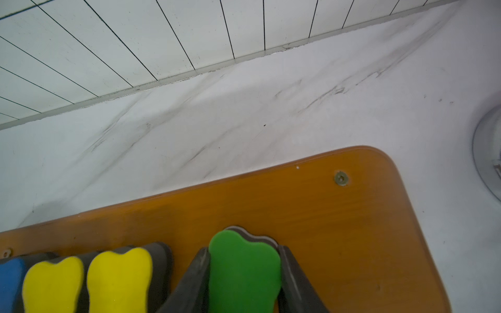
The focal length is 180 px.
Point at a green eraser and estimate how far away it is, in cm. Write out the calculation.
Position in the image: (244, 270)
Edges: (210, 270), (281, 271)
Apparent size = √((281 − 210)² + (271 − 270)²) = 71 px
Physical size ≈ 3.2 cm
Depth = focal length × physical size ÷ apparent size = 180 × 3.2 ÷ 71 = 8.1 cm
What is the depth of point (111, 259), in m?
0.095
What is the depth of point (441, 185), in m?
0.221
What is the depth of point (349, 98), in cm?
26.3
